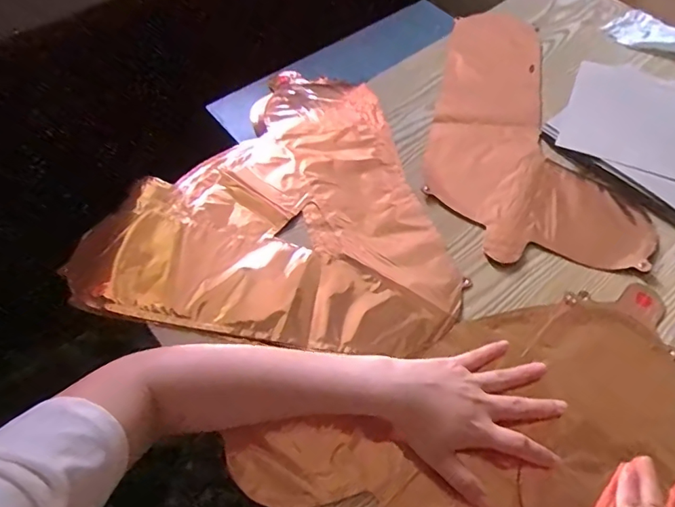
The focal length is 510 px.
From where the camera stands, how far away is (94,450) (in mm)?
324

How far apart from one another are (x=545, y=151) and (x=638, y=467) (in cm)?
35.9

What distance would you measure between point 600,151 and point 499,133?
0.117 meters

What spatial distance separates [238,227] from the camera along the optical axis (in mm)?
553

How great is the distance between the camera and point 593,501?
0.405m

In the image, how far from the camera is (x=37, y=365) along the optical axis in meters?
0.539

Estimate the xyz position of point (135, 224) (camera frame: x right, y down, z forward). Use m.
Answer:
(-0.223, -0.032, 0.557)

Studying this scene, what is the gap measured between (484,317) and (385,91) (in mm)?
345

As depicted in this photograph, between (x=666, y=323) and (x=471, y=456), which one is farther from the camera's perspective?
(x=666, y=323)

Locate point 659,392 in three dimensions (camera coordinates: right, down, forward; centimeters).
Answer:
(29.1, 12.6, 45.9)

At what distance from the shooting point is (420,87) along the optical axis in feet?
2.219

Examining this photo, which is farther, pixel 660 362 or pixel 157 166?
pixel 157 166

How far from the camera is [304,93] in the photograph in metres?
0.691

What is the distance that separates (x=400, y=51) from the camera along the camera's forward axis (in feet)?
2.580

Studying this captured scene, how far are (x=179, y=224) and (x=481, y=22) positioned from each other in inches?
21.00

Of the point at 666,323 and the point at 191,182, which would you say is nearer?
the point at 666,323

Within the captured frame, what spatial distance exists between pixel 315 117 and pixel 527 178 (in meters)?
0.271

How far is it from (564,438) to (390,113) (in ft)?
1.385

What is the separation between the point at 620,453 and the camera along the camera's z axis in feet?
1.416

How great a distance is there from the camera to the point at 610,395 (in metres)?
0.460

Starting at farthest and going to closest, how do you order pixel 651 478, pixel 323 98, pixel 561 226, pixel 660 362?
1. pixel 323 98
2. pixel 561 226
3. pixel 660 362
4. pixel 651 478

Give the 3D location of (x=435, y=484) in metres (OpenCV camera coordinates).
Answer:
(0.078, 0.186, 0.407)

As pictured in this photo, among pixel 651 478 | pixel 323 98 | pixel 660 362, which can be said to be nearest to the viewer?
pixel 651 478
